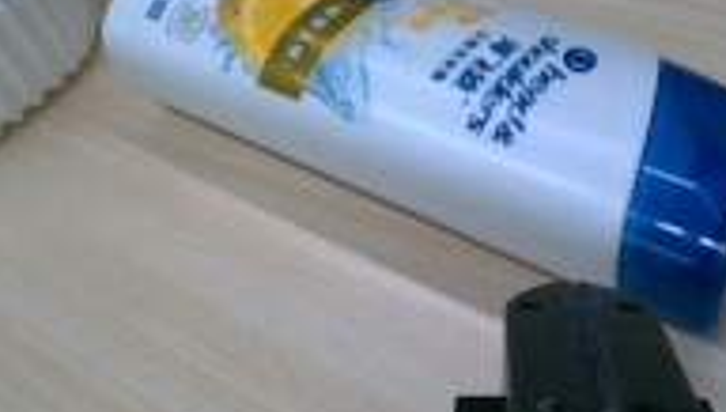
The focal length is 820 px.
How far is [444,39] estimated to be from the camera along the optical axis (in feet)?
0.586

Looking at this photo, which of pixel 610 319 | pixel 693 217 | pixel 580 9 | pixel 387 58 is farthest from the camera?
pixel 580 9

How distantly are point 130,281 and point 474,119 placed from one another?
0.097 metres

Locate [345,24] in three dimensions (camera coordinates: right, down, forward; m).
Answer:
(-0.003, -0.040, 0.190)

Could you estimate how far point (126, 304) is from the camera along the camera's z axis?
20.5 centimetres

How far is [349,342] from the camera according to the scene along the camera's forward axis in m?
0.181

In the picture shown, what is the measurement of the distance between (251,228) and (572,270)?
0.084 m

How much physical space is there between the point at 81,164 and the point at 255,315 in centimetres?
7.9

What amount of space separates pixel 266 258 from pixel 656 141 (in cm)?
9.6

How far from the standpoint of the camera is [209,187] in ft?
0.727

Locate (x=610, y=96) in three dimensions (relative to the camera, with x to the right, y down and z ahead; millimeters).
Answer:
(49, -22, 159)

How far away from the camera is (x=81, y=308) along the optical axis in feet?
0.680

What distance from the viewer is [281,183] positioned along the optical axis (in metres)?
0.216

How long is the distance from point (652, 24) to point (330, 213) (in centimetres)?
10.0

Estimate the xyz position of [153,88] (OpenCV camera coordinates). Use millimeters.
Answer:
(-53, -29, 226)

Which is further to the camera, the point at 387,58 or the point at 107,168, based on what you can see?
the point at 107,168

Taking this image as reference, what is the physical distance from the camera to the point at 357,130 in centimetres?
17.8

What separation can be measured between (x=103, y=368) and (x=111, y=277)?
26mm

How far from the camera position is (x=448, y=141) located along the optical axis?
16.6 cm

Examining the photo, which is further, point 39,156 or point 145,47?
point 39,156

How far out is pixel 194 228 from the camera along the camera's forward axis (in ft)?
0.702

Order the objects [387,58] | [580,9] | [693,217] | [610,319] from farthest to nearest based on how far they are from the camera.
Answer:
[580,9], [387,58], [693,217], [610,319]

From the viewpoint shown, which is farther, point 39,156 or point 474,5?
point 39,156
